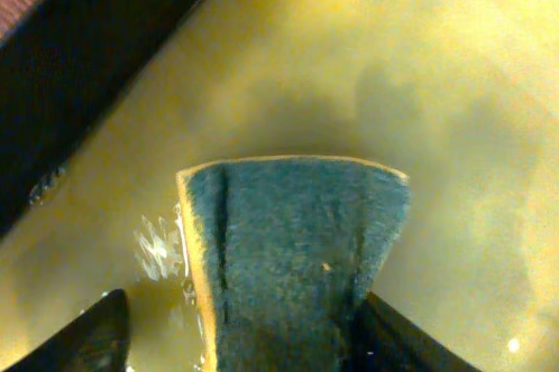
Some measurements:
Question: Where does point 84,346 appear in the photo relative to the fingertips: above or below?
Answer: below

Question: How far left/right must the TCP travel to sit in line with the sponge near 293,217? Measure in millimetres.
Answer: 13 to the right

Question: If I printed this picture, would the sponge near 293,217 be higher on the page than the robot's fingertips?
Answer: yes

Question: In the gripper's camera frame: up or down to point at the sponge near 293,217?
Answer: up

